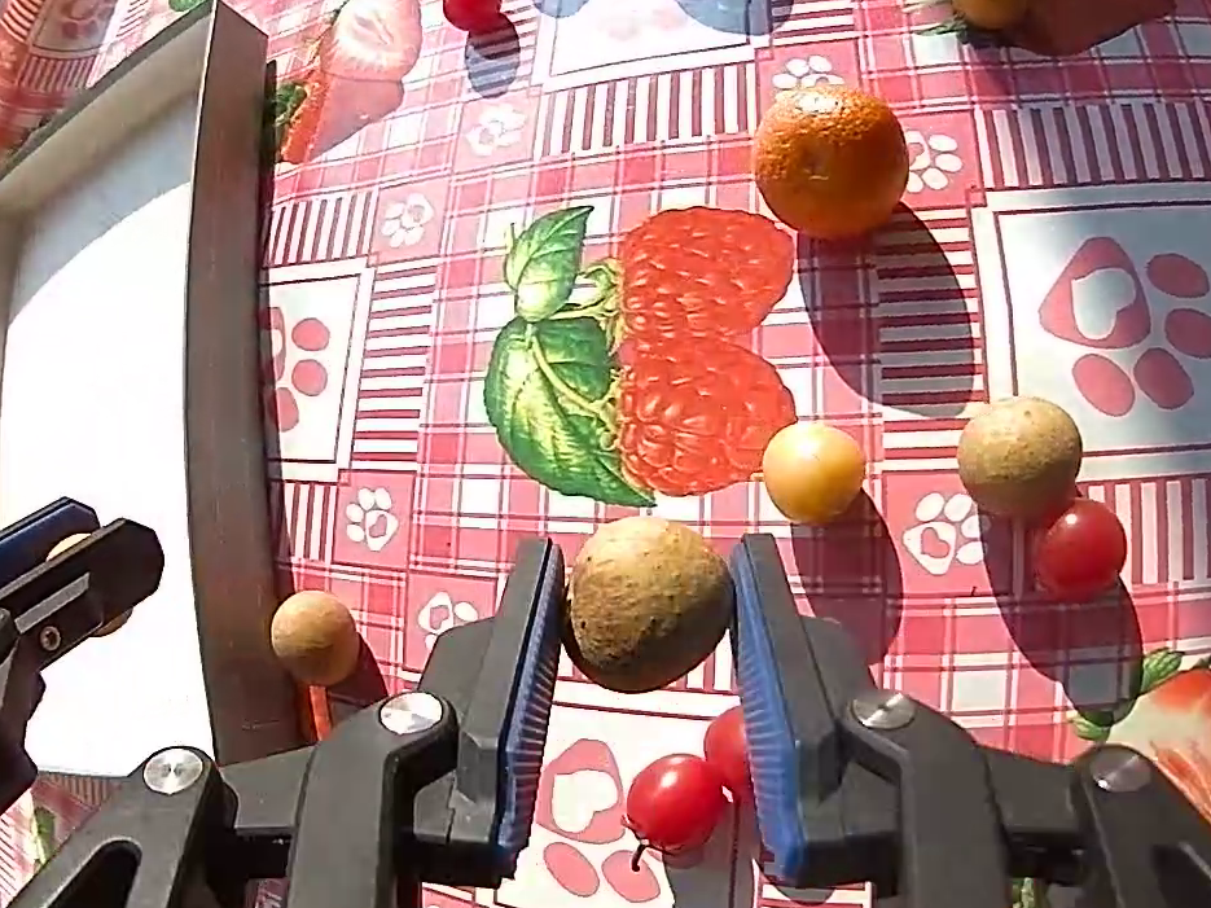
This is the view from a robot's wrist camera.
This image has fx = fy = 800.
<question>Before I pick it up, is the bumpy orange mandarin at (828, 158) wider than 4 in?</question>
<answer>nope</answer>
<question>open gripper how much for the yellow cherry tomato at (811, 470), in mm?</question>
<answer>Maybe 23 mm.</answer>
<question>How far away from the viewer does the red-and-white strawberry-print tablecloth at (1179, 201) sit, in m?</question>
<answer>Somewhere near 0.167 m.</answer>
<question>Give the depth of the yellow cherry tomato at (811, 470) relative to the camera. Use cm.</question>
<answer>About 16.5 cm from the camera.</answer>
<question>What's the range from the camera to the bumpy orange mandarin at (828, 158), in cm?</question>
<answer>The depth is 17.0 cm.</answer>
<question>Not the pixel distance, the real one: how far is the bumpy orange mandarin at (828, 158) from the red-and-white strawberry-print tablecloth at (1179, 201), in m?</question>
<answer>0.096 m</answer>
